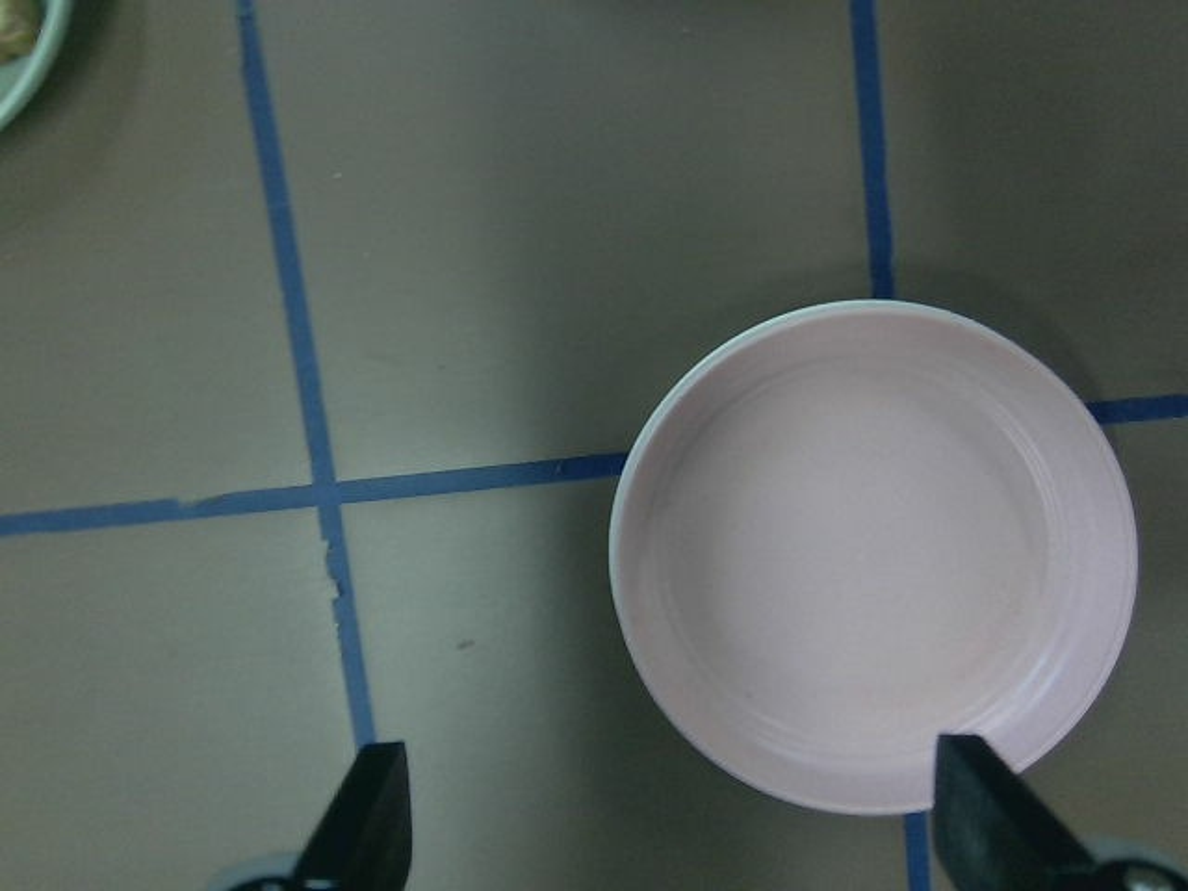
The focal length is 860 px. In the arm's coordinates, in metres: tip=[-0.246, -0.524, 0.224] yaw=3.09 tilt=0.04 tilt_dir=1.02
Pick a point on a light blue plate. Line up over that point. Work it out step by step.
Light blue plate: at (23, 75)
Where the gripper would land: (637, 516)
Gap right in the image ≈ -0.255 m
Gap up in the image ≈ 0.186 m
Image right, in the arm's axes = (cos(yaw), sin(yaw)) = (cos(3.09), sin(3.09)) = (-0.999, 0.052)
Image up, in the arm's axes = (-sin(yaw), cos(yaw)) = (-0.052, -0.999)
Move = gap right · image right + gap up · image up = -0.255 · (-0.999, 0.052) + 0.186 · (-0.052, -0.999) = (0.245, -0.199) m
Goal = tip + move = (-0.246, -0.524) + (0.245, -0.199) = (-0.001, -0.723) m
Distance to move = √(0.245² + (-0.199)²) = 0.316 m
Already lined up (within 0.02 m)? 0.316 ≥ 0.02, so no
